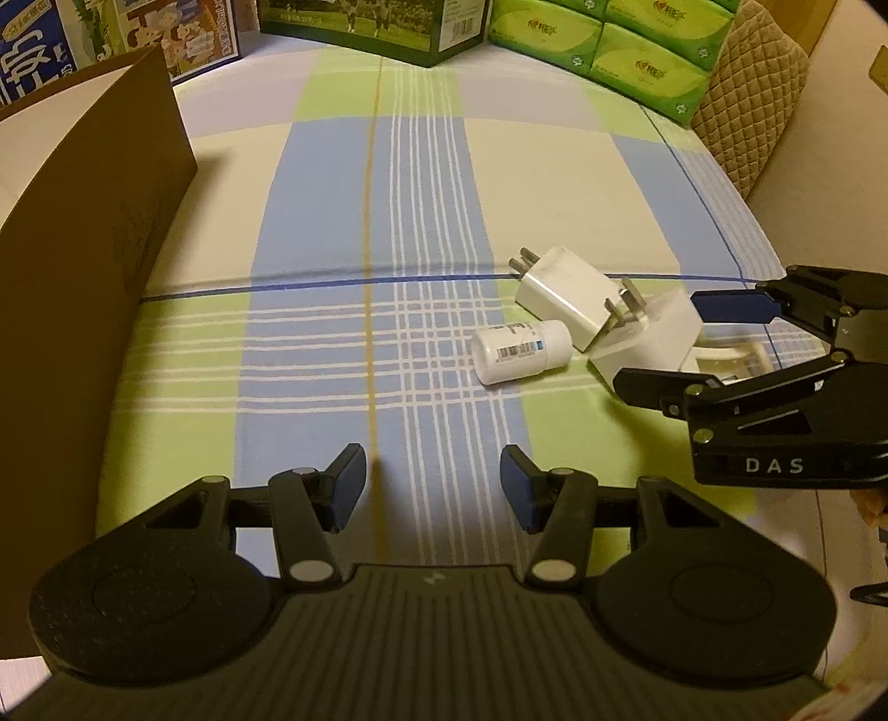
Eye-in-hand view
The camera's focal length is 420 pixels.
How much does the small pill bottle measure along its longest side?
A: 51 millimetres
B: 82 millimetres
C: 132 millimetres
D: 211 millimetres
A
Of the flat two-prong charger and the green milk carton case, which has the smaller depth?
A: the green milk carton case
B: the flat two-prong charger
B
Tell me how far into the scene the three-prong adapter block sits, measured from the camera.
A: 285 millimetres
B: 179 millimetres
B
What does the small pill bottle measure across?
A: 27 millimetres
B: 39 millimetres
A
